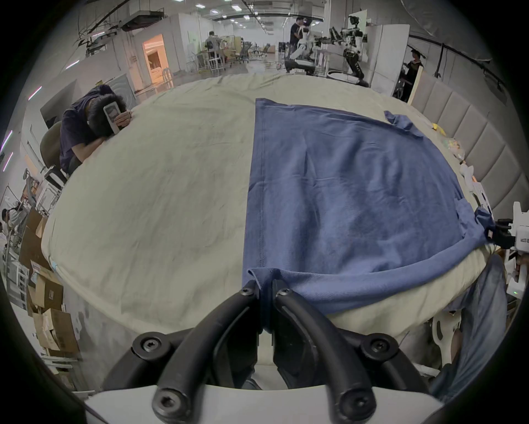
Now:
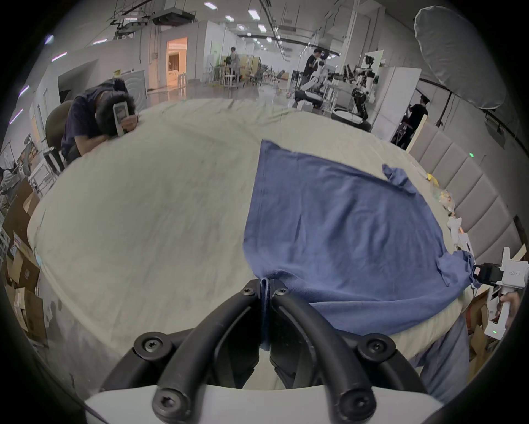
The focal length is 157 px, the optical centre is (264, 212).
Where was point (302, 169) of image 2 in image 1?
[301, 117]
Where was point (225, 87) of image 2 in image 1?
[212, 70]
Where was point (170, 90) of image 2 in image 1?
[157, 87]
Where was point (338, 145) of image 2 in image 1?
[335, 97]
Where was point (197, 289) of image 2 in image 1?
[205, 236]
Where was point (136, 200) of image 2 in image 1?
[139, 175]
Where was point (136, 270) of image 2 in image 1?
[143, 234]
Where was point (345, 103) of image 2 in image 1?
[339, 65]
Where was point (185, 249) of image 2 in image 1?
[190, 202]
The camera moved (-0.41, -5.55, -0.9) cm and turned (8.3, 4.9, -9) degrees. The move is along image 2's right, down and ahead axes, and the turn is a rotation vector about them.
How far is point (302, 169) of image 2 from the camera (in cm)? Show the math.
In image 1: (301, 117)
Lens distortion: too large to triangulate
Estimated depth ~ 36.4 cm
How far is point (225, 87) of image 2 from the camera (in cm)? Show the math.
In image 1: (212, 70)
Lens distortion: too large to triangulate
Estimated depth ~ 374.9 cm
